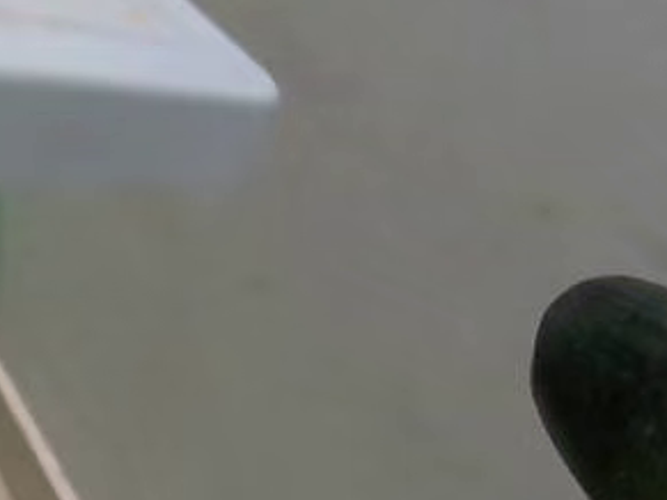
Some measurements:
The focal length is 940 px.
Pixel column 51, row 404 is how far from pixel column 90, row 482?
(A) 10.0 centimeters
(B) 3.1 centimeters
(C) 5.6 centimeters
(A)
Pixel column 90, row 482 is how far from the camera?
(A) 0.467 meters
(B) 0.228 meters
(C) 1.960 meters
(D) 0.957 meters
(D)
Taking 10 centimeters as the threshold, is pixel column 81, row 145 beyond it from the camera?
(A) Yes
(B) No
(A)
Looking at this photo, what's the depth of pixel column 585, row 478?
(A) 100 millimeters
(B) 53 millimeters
(A)
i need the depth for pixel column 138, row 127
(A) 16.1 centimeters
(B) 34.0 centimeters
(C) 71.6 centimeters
(B)
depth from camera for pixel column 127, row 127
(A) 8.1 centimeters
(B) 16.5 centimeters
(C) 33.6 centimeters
(C)
